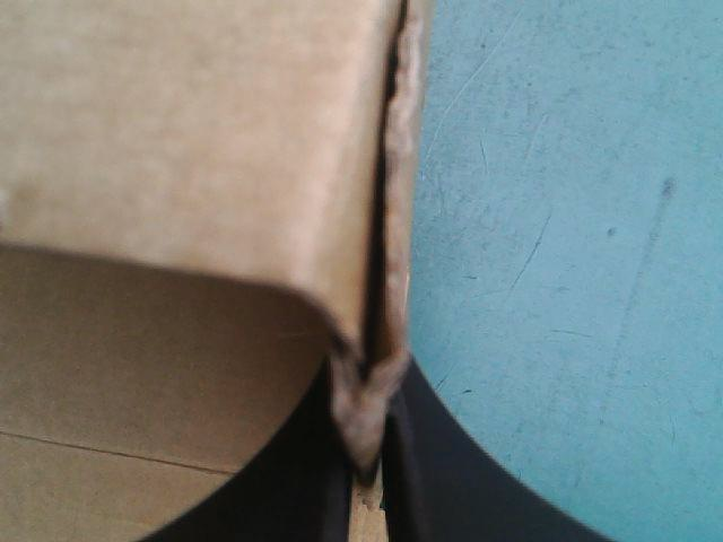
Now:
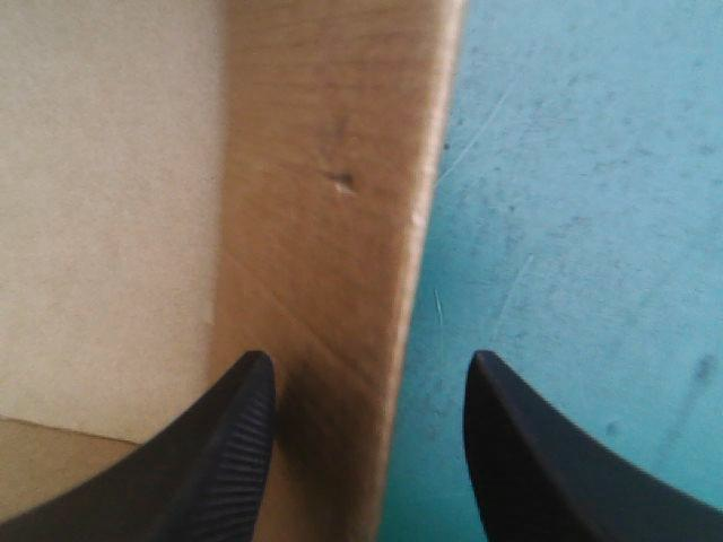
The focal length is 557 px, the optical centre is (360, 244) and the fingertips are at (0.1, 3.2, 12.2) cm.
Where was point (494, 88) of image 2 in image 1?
[512, 9]
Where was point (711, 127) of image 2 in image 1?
[649, 30]
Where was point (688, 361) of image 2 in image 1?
[656, 183]
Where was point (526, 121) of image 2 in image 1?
[534, 29]
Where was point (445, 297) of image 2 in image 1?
[489, 146]
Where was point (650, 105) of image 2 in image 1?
[610, 18]
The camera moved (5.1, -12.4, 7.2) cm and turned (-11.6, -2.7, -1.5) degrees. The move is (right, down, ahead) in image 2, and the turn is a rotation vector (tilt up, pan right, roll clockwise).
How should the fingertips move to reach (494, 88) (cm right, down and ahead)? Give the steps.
Match in image 1: (512, 9)
Lens distortion: small
Corrected for the turn = (512, 9) rotated by (11.6, 2.7, 1.5) degrees = (569, -138)
Shift in y = -138 − 88 = -226 px
Pixels from centre = -138 − 244 = -382 px
Depth = (focal length × move down − pixels from centre × move ahead) ÷ shift = (557 × (-12.4) − (-382) × 7.2) ÷ (-226) = (-6906.8 − (-2750.4)) ÷ (-226) = -4156.4 ÷ (-226) = 18.4 cm
Right of the camera = (x − centre x) × depth ÷ focal length = (494 − 360) × 18.4 ÷ 557 = 4.4 cm
Down from the camera = (y − centre y) × depth ÷ focal length = (88 − 244) × 18.4 ÷ 557 = -5.2 cm
From the fingertips = (right, down, depth) − fingertips = (4.4, -5.2, 18.4) − (0.1, 3.2, 12.2) = (4.3, -8.4, 6.2) cm
If I closed now, would that point be between the fingertips? no
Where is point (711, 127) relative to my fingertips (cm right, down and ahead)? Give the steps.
Match in image 1: (649, 30)
Lens distortion: small
Corrected for the turn = (649, 30) rotated by (11.6, 2.7, 1.5) degrees = (725, -112)
Shift in y = -112 − 127 = -239 px
Pixels from centre = -112 − 244 = -356 px
Depth = (focal length × move down − pixels from centre × move ahead) ÷ shift = (557 × (-12.4) − (-356) × 7.2) ÷ (-239) = (-6906.8 − (-2563.2)) ÷ (-239) = -4343.6 ÷ (-239) = 18.2 cm
Right of the camera ≈ 11.3 cm
Down from the camera ≈ -3.8 cm
From the fingertips = (right, down, depth) − fingertips = (11.3, -3.8, 18.2) − (0.1, 3.2, 12.2) = (11.2, -7.0, 6.0) cm
If I closed now, would that point be between the fingertips? no
